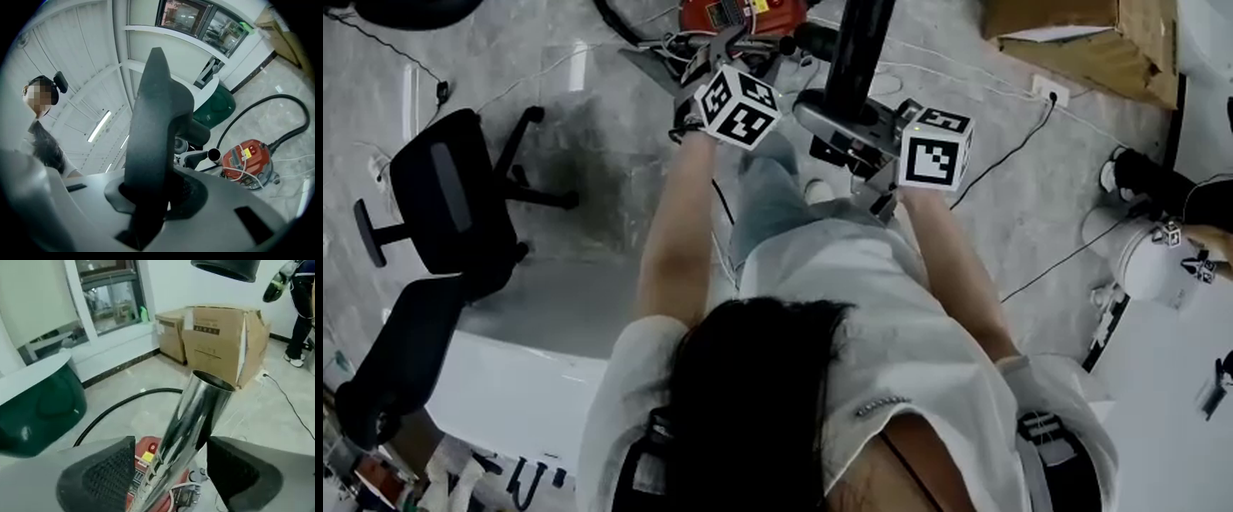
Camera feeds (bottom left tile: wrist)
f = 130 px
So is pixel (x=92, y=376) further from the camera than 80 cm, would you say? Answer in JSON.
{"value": true}
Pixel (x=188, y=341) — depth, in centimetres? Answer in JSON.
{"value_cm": 111.0}
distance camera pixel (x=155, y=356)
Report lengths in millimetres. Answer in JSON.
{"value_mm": 1726}
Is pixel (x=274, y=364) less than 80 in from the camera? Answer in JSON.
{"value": true}
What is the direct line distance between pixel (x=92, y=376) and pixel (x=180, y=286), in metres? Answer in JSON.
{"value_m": 1.583}
